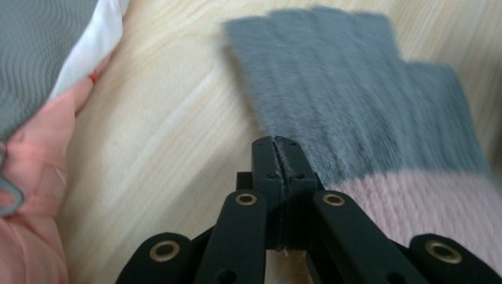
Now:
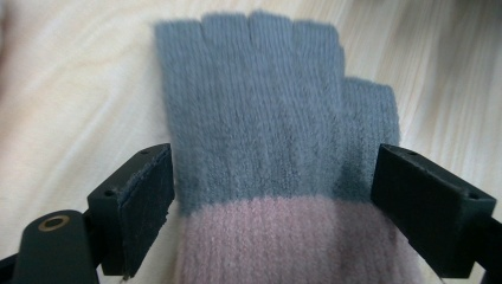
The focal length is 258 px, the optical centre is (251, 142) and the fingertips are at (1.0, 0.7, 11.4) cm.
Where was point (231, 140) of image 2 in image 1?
[330, 127]
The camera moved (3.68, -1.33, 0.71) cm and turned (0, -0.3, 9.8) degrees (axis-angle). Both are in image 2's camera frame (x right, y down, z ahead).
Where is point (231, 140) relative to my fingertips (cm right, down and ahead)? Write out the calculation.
In image 1: (330, 127)
Lens distortion: small
Without the rotation = (330, 127) rotated by (0, 0.3, -9.8) degrees = (328, 114)
Parallax in x = 328 − 231 = 97 px
Pixels from centre = 328 − 251 = 77 px
Depth = (focal length × move right − pixels from centre × move ahead) / parallax = (258 × 3.68 − 77 × 0.71) / 97 = (949.44 − 54.67) / 97 = 894.77 / 97 = 9.2 cm
Right of the camera = (x − centre x) × depth / focal length = (231 − 251) × 9.2 / 258 = -0.7 cm
Down from the camera = (y − centre y) × depth / focal length = (140 − 142) × 9.2 / 258 = -0.1 cm
Offset = (right, down, depth) − fingertips = (-0.7, -0.1, 9.2) − (1.0, 0.7, 11.4) = (-1.7, -0.8, -2.2) cm
Is that point where the fingertips would close? maybe
